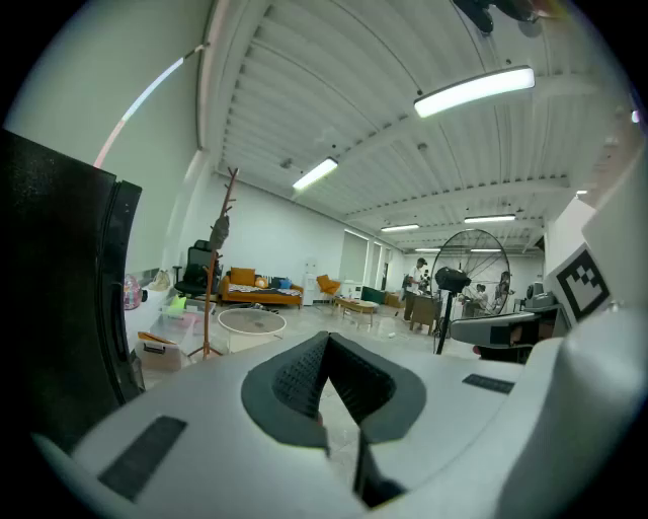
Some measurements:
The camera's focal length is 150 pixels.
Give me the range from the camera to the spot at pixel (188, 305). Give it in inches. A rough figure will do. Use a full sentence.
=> The spot at pixel (188, 305) appears at a camera distance of 63 in.
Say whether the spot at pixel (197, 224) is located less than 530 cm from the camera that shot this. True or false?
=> True.
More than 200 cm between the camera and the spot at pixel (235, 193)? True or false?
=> True.
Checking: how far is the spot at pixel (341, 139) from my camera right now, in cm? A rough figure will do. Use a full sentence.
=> From the viewpoint of this photo, the spot at pixel (341, 139) is 199 cm away.
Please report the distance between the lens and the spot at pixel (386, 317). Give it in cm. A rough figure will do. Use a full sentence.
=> Relative to the camera, the spot at pixel (386, 317) sits at a depth of 383 cm.
